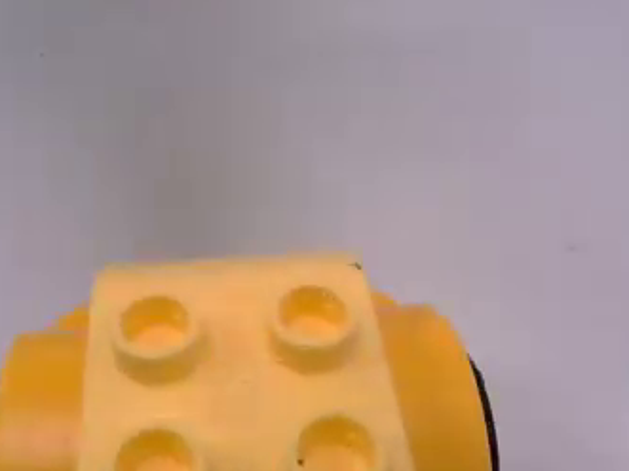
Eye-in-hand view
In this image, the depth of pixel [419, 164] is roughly 16.4 centimetres.
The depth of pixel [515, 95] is 18.6 centimetres.
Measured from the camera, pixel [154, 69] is 18.4 centimetres away.
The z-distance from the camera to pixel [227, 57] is 18.9 centimetres.
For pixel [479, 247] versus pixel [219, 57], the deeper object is pixel [219, 57].
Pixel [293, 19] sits 20.4 centimetres from the camera.
